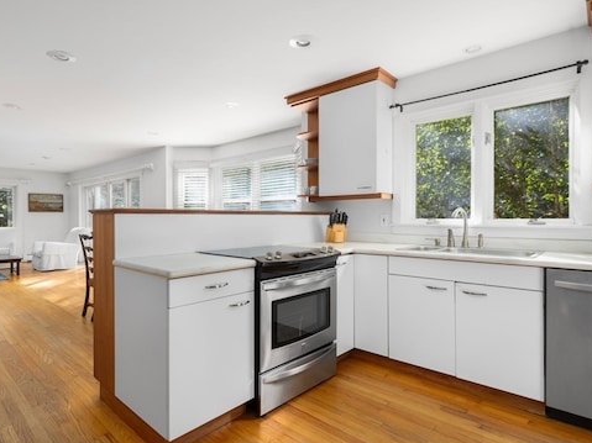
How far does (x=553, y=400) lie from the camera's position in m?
2.01

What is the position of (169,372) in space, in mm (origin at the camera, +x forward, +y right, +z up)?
(1620, -583, -695)

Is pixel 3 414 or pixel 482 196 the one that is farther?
pixel 482 196

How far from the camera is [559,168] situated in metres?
2.60

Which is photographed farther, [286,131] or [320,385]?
[286,131]

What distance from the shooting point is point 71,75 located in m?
3.18

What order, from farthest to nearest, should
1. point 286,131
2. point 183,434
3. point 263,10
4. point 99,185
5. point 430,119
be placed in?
point 99,185, point 286,131, point 430,119, point 263,10, point 183,434

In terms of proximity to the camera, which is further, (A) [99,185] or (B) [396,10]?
(A) [99,185]

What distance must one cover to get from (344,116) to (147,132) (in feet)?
11.2

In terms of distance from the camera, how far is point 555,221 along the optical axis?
257 cm

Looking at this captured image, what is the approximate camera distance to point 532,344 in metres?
2.07

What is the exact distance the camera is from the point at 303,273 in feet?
7.41

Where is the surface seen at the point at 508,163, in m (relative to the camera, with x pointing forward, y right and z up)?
(2.82, 1.63, 0.45)

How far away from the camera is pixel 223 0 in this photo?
2.12 m

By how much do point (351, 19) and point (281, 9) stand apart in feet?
1.52

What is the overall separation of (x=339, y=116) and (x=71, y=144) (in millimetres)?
5078

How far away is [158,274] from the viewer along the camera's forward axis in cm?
164

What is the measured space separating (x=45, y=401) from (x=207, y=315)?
1299 mm

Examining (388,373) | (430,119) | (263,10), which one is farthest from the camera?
(430,119)

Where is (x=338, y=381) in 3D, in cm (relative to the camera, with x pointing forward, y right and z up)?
(247, 29, -111)

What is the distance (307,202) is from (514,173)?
187 centimetres

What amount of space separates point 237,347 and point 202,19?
2060 mm

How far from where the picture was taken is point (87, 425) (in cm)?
189
